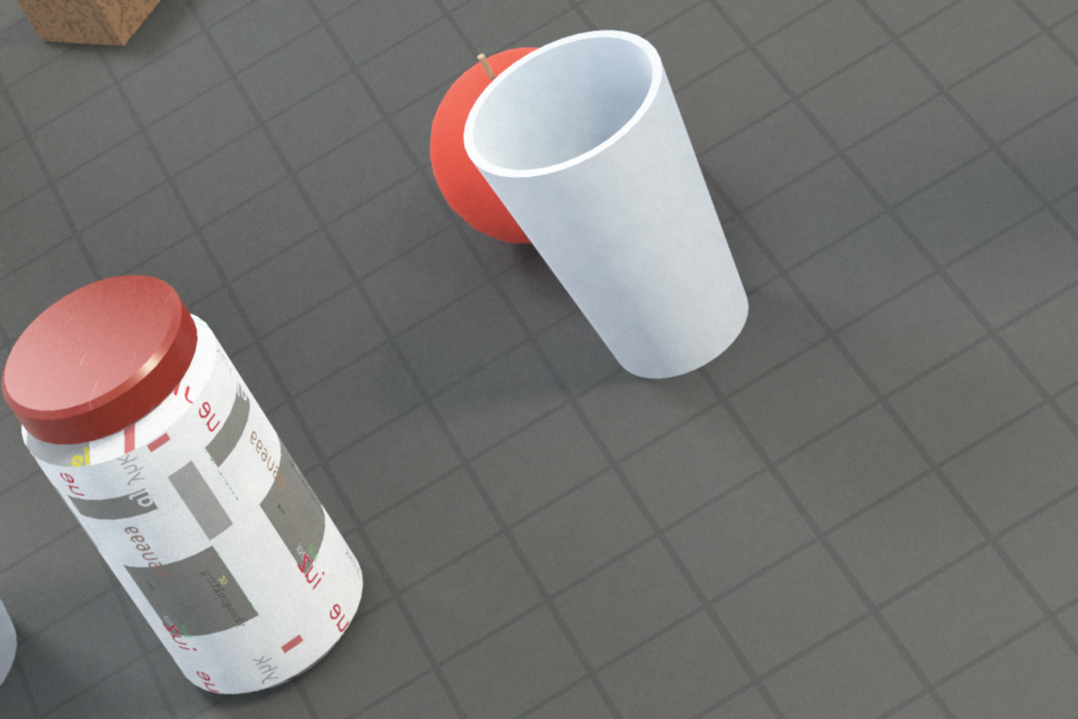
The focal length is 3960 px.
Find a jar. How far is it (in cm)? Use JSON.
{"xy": [182, 484], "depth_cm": 121.0}
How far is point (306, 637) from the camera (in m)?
1.257
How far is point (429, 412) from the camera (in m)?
1.341
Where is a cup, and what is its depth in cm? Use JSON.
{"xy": [612, 198], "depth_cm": 124.4}
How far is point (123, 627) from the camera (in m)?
1.325
